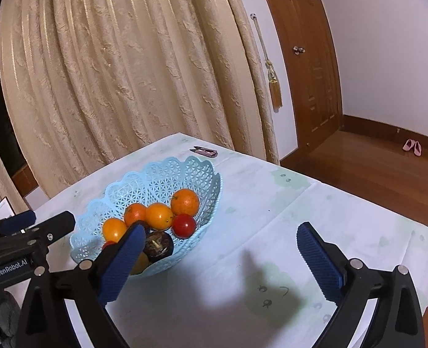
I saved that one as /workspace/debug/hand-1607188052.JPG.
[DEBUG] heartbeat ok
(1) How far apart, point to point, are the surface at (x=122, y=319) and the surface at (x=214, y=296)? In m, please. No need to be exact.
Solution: 0.10 m.
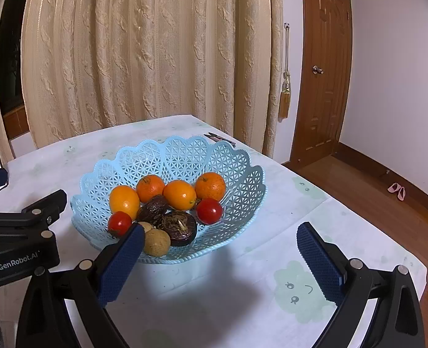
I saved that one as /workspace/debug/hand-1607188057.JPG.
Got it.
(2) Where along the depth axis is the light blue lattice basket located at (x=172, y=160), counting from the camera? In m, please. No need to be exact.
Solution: 0.28 m.
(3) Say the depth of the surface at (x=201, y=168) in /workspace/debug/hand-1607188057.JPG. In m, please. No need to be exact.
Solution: 0.28 m.
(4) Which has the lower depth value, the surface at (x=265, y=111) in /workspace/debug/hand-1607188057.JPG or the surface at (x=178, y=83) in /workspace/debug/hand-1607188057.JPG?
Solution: The surface at (x=178, y=83) in /workspace/debug/hand-1607188057.JPG.
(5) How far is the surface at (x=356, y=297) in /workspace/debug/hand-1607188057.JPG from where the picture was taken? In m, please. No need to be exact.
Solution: 0.04 m.
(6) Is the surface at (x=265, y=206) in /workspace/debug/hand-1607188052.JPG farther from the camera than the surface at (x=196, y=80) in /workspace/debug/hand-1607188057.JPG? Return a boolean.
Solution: False
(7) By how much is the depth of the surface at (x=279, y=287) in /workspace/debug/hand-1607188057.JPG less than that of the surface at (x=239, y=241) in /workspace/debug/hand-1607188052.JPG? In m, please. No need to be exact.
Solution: 0.05 m.
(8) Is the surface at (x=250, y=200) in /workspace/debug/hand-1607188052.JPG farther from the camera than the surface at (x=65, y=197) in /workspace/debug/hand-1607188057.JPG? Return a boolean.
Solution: True
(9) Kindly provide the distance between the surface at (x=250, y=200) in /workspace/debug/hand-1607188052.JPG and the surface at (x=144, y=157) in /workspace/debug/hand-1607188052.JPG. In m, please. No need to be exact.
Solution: 0.36 m.
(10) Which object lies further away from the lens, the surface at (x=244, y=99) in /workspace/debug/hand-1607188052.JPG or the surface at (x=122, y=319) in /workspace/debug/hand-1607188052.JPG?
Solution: The surface at (x=244, y=99) in /workspace/debug/hand-1607188052.JPG.
